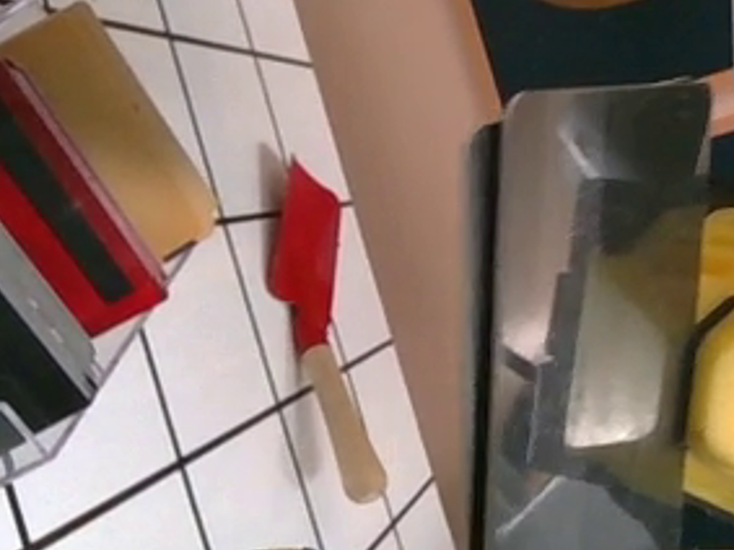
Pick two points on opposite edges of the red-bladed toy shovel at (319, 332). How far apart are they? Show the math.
Physical span ≈ 19.1 cm
Edge pixels: (291, 165), (346, 492)
Apparent span = √((346 - 291)² + (492 - 165)²) = 332 px
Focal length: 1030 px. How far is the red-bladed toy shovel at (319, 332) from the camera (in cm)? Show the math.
Depth = focal length · physical span / apparent span = 1030 · 19.1 / 332 = 59.3 cm
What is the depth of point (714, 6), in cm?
72.2
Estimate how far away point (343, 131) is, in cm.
77.2
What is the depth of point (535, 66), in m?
0.75
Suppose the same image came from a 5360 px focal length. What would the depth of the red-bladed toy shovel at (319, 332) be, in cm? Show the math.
Depth = focal length · physical span / apparent span = 5360 · 19.1 / 332 = 308.4 cm
